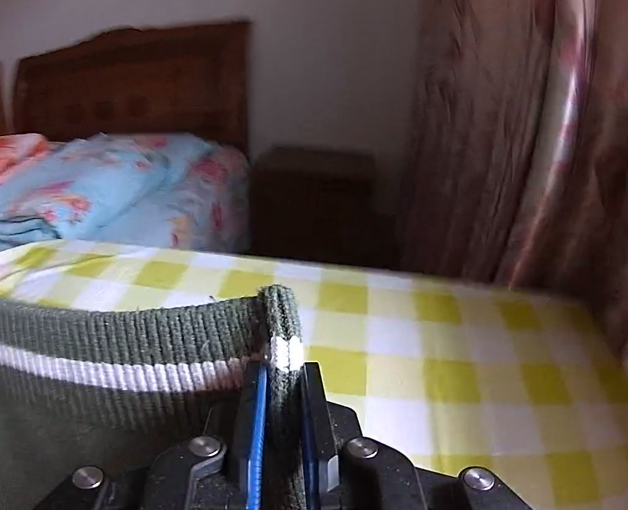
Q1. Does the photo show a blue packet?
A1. Nope

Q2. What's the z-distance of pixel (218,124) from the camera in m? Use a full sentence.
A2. In this image, the depth of pixel (218,124) is roughly 1.64 meters.

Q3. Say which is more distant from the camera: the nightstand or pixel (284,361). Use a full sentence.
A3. As for the nightstand and pixel (284,361), the farther away is the nightstand.

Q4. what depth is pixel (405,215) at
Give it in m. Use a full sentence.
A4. The distance between the camera and pixel (405,215) comes out to 1.52 meters.

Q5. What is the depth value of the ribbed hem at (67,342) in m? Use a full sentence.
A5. From the viewpoint of this photo, the ribbed hem at (67,342) is 0.13 meters away.

